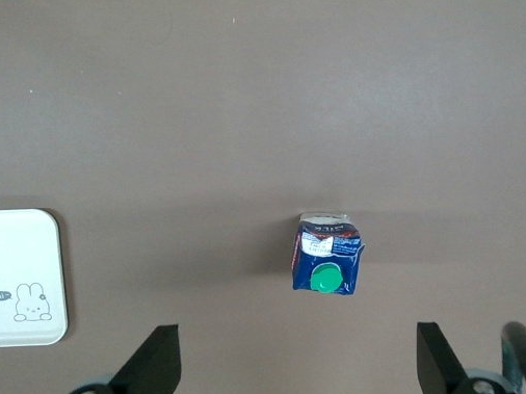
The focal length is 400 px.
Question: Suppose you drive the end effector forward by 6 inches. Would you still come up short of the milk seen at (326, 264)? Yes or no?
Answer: Yes

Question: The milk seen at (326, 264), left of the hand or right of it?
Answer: Right

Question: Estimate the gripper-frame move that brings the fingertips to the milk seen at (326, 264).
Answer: 0.6 inches to the right / 2.2 inches down / 10.1 inches forward

